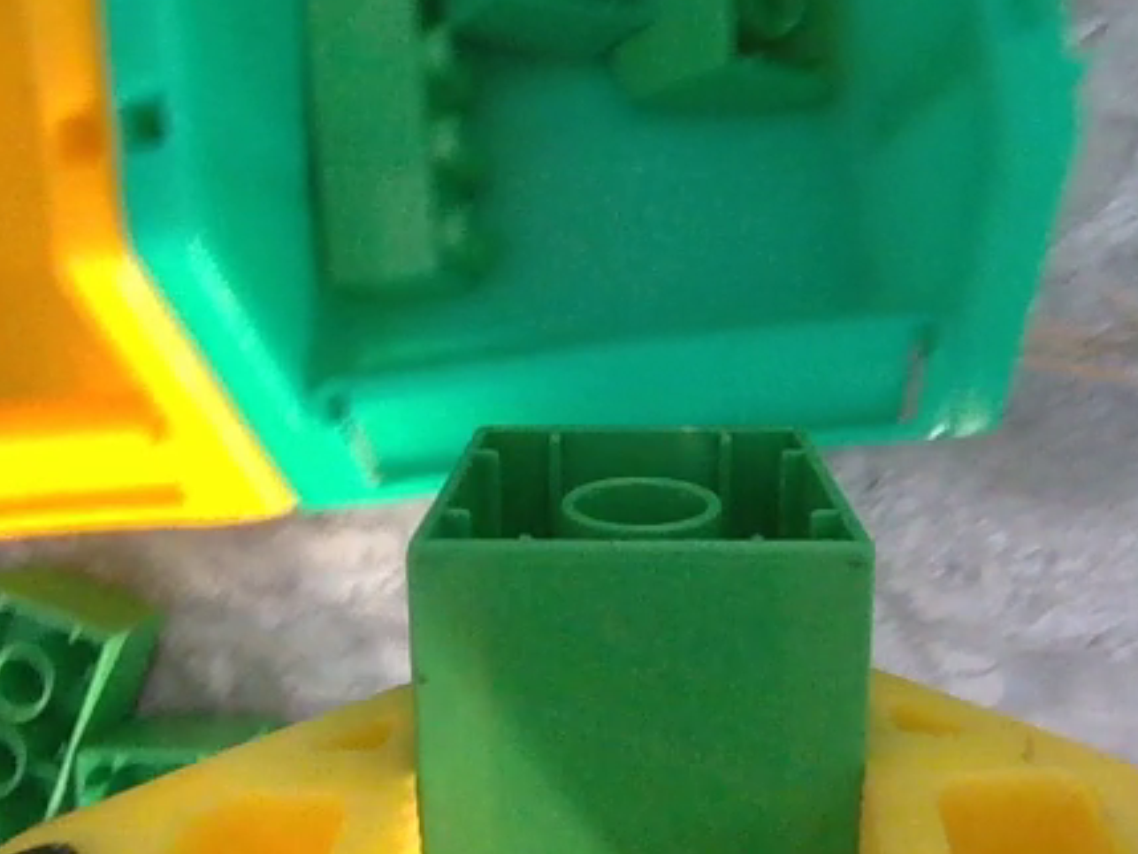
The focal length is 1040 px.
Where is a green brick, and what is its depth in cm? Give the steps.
Location: (640, 606)
Endpoints: (417, 702), (866, 702)
Apparent size = 866 - 417 = 449 px
True size ≈ 3.0 cm
Distance from the camera = focal length · true size / apparent size = 1040 · 3.0 / 449 = 6.9 cm
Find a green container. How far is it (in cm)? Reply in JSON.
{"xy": [818, 266], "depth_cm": 20.2}
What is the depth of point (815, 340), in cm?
16.1
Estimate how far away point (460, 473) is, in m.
0.084
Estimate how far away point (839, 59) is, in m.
0.193
